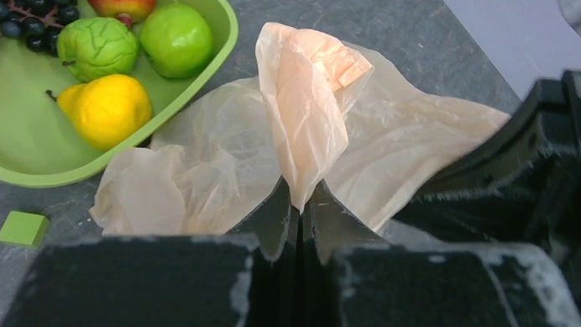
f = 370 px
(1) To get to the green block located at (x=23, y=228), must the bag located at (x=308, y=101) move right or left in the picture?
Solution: left
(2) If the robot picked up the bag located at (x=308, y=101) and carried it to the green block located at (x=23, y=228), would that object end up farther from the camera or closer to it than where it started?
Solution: farther
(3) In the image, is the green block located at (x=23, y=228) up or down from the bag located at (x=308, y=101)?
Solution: down
